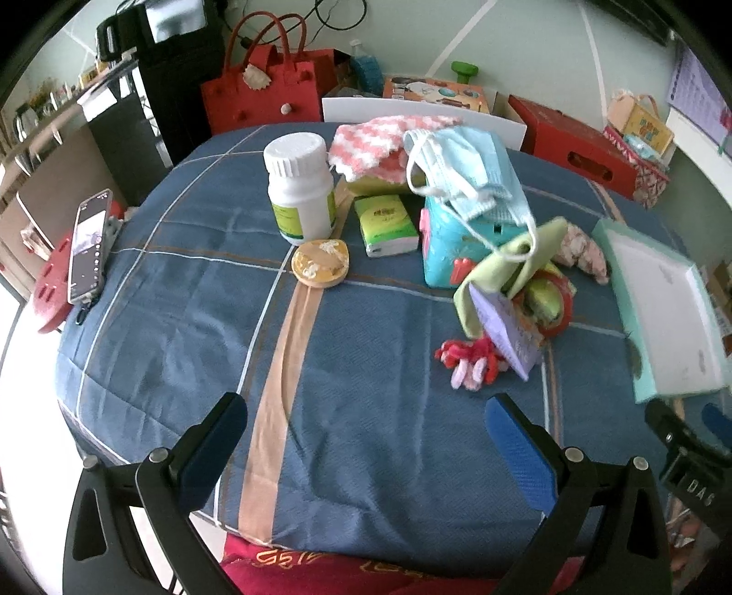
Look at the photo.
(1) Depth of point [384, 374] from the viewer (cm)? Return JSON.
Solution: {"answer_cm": 19.9}
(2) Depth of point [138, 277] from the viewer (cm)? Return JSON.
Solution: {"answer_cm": 24.7}
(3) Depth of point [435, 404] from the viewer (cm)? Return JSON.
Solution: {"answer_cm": 18.6}
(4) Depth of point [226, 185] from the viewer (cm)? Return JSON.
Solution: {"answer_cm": 32.2}
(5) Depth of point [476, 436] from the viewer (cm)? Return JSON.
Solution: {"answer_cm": 17.2}
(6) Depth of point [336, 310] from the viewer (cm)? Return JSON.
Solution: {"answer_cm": 22.8}
